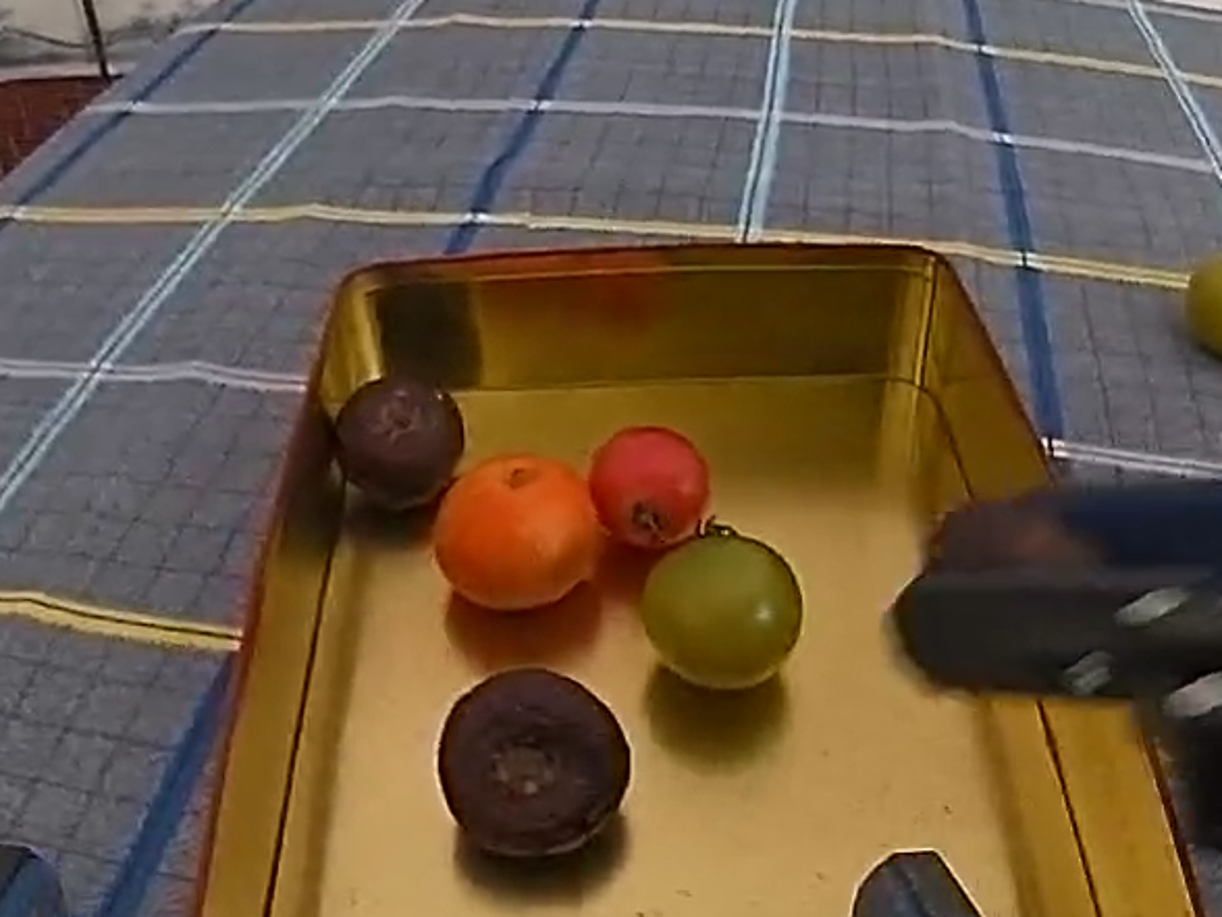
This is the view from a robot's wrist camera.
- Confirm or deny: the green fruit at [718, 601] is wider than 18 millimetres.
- Yes.
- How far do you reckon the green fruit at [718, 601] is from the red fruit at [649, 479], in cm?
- 4.9 centimetres.
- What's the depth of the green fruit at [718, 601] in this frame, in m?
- 0.280 metres.
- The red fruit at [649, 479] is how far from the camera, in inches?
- 12.5 inches.
